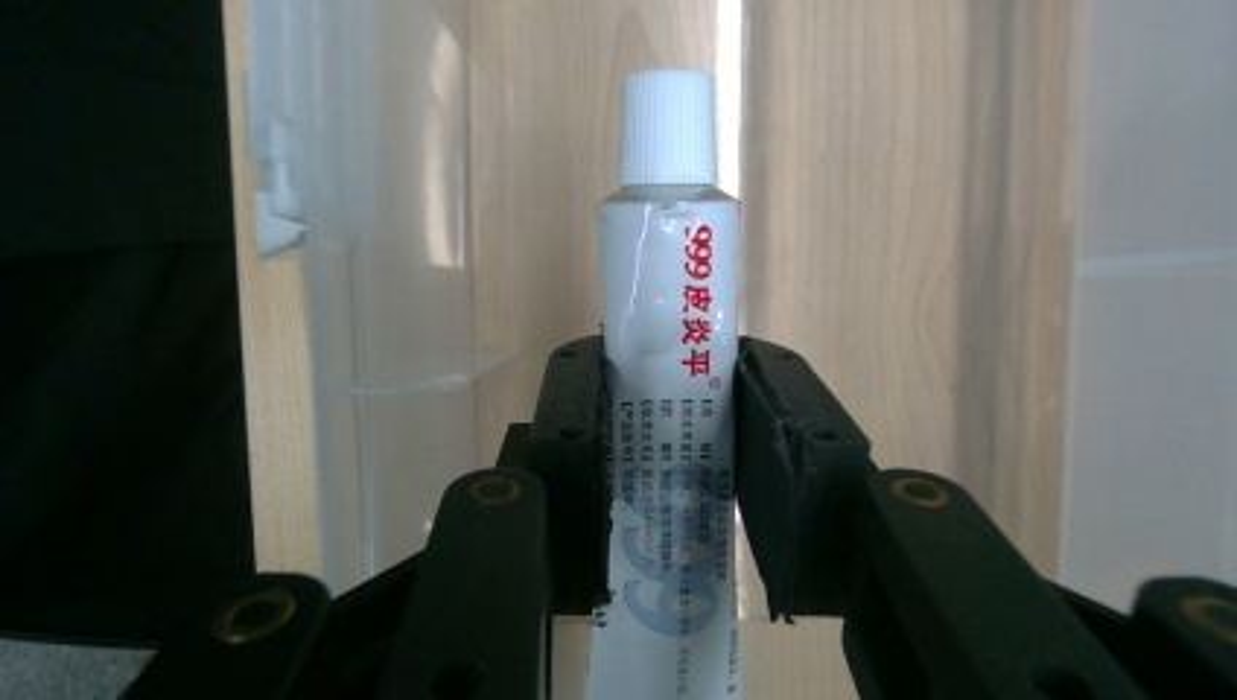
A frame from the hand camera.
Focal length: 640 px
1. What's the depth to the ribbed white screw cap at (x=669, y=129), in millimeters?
~93 millimeters.
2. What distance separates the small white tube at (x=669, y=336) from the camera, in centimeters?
~9 centimeters.
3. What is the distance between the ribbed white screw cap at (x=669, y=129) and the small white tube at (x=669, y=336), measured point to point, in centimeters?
~3 centimeters.
